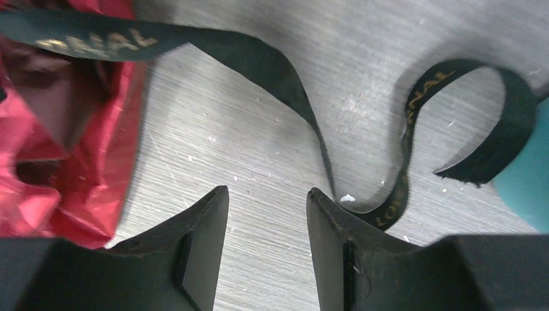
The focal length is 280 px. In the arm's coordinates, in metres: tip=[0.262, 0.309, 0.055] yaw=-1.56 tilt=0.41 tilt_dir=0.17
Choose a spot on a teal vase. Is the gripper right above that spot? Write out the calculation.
Teal vase: pixel (521, 183)
Going straight down, the gripper lands at: (271, 154)
Error right in the picture ≈ 0.144 m
Error up in the picture ≈ 0.000 m
Picture right, in the arm's axes = (cos(yaw), sin(yaw)) = (cos(-1.56), sin(-1.56)) = (0.011, -1.000)
Picture up, in the arm's axes = (-sin(yaw), cos(yaw)) = (1.000, 0.011)
Move = error right × picture right + error up × picture up = 0.144 × (0.011, -1.000) + 0.000 × (1.000, 0.011) = (0.002, -0.144) m
Target = tip + move = (0.262, 0.309) + (0.002, -0.144) = (0.264, 0.165) m
Length of the move = √(0.002² + (-0.144)²) = 0.144 m
Lined up (within 0.02 m)? 0.144 ≥ 0.02, so no
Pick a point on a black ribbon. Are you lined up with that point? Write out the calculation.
Black ribbon: pixel (83, 35)
Going straight down, the gripper lands at: (271, 154)
Error right in the picture ≈ -0.062 m
Error up in the picture ≈ 0.079 m
Picture right, in the arm's axes = (cos(yaw), sin(yaw)) = (cos(-1.56), sin(-1.56)) = (0.011, -1.000)
Picture up, in the arm's axes = (-sin(yaw), cos(yaw)) = (1.000, 0.011)
Move = error right × picture right + error up × picture up = -0.062 × (0.011, -1.000) + 0.079 × (1.000, 0.011) = (0.078, 0.063) m
Target = tip + move = (0.262, 0.309) + (0.078, 0.063) = (0.340, 0.372) m
Length of the move = √(0.078² + 0.063²) = 0.100 m
Lined up (within 0.02 m)? 0.100 ≥ 0.02, so no
